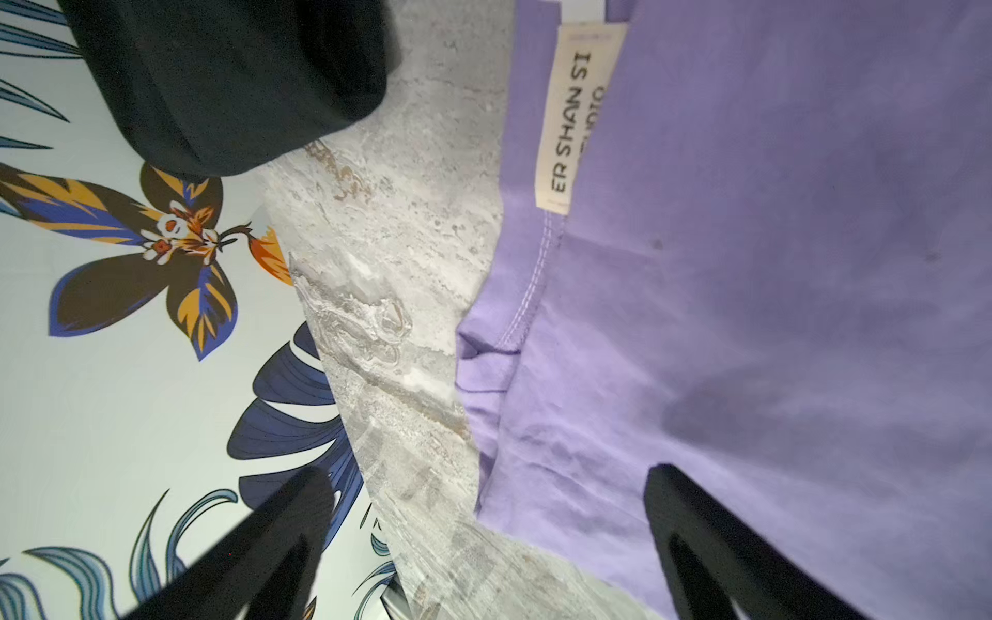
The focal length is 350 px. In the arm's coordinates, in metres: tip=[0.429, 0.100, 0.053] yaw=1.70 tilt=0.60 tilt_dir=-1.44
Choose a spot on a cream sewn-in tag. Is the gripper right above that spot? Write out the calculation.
Cream sewn-in tag: pixel (587, 52)
Going straight down, the gripper lands at: (557, 389)
Offset right in the image ≈ 0.001 m
Offset up in the image ≈ 0.098 m
Image right, in the arm's axes = (cos(yaw), sin(yaw)) = (cos(1.70), sin(1.70)) = (-0.129, 0.992)
Image up, in the arm's axes = (-sin(yaw), cos(yaw)) = (-0.992, -0.129)
Move = offset right * image right + offset up * image up = 0.001 * (-0.129, 0.992) + 0.098 * (-0.992, -0.129) = (-0.097, -0.012) m
Target = tip + move = (0.429, 0.100) + (-0.097, -0.012) = (0.332, 0.088) m
Distance to move = sqrt((-0.097)^2 + (-0.012)^2) = 0.098 m
Lined up (within 0.02 m)? 0.098 >= 0.02, so no
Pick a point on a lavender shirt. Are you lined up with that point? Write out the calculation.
Lavender shirt: pixel (742, 326)
Going straight down, the gripper lands at: (557, 389)
Offset right in the image ≈ 0.046 m
Offset up in the image ≈ 0.041 m
Image right, in the arm's axes = (cos(yaw), sin(yaw)) = (cos(1.70), sin(1.70)) = (-0.129, 0.992)
Image up, in the arm's axes = (-sin(yaw), cos(yaw)) = (-0.992, -0.129)
Move = offset right * image right + offset up * image up = 0.046 * (-0.129, 0.992) + 0.041 * (-0.992, -0.129) = (-0.047, 0.040) m
Target = tip + move = (0.429, 0.100) + (-0.047, 0.040) = (0.382, 0.140) m
Distance to move = sqrt((-0.047)^2 + 0.040^2) = 0.062 m
Lined up (within 0.02 m)? 0.062 >= 0.02, so no
